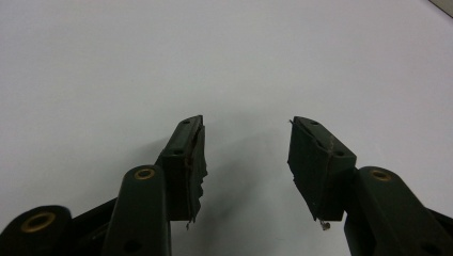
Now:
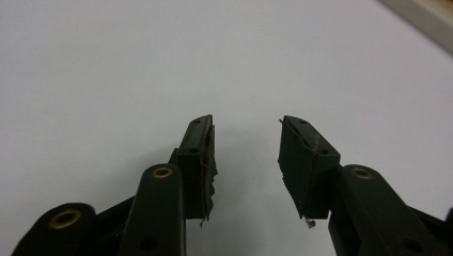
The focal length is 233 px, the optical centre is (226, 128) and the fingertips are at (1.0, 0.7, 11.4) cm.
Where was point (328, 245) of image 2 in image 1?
[343, 246]
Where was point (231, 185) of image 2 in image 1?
[234, 183]
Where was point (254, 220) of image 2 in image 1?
[262, 219]
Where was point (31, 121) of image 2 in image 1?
[25, 107]
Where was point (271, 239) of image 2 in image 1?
[282, 239]
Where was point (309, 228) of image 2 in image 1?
[323, 230]
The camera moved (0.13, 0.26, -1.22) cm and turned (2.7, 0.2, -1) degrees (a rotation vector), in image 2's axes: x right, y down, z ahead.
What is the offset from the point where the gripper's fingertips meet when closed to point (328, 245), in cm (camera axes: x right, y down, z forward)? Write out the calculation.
Match in image 1: (343, 246)
Lens distortion: small
With the camera's turn undone = (343, 246) rotated by (-2.7, -0.2, 1) degrees = (343, 262)
Parallax in y = 262 - 245 = 17 px
Pixels from centre = 262 - 128 = 134 px
Depth = (focal length × move down - pixels from centre × move ahead) / parallax = (233 × 0.26 - 134 × (-1.22)) / 17 = (60.58 - (-163.48)) / 17 = 224.06 / 17 = 13.2 cm
Right of the camera ≈ 5.8 cm
Down from the camera ≈ 6.8 cm
From the fingertips = (right, down, depth) - fingertips = (5.8, 6.8, 13.2) - (1.0, 0.7, 11.4) = (4.8, 6.1, 1.8) cm
Is that point where the fingertips would close? no
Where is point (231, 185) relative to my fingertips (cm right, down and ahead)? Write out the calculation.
Match in image 1: (234, 183)
Lens distortion: small
With the camera's turn undone = (234, 183) rotated by (-2.7, -0.2, 1) degrees = (232, 195)
Parallax in y = 195 - 185 = 10 px
Pixels from centre = 195 - 128 = 67 px
Depth = (focal length × move down - pixels from centre × move ahead) / parallax = (233 × 0.26 - 67 × (-1.22)) / 10 = (60.58 - (-81.74)) / 10 = 142.32 / 10 = 14.2 cm
Right of the camera = (x - centre x) × depth / focal length = (231 - 226) × 14.2 / 233 = 0.3 cm
Down from the camera = (y - centre y) × depth / focal length = (185 - 128) × 14.2 / 233 = 3.5 cm
From the fingertips = (right, down, depth) - fingertips = (0.3, 3.5, 14.2) - (1.0, 0.7, 11.4) = (-0.7, 2.8, 2.8) cm
Is that point where the fingertips would close? no
